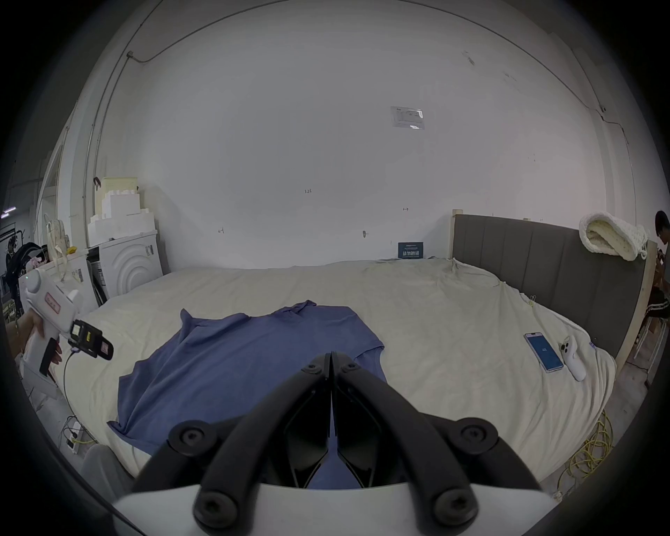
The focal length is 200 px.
Q: Point x=445, y=171 and point x=282, y=315: which is further from the camera?
A: Point x=445, y=171.
Q: Check the photo: how much farther is point x=319, y=331 than point x=401, y=373 in cm? Roughly is fine. Spell it out.
A: Sixteen centimetres.
Q: Give the depth of point x=297, y=276 relative to the camera. Answer in cm. Roughly is fine. Spell it out.
A: One hundred one centimetres.
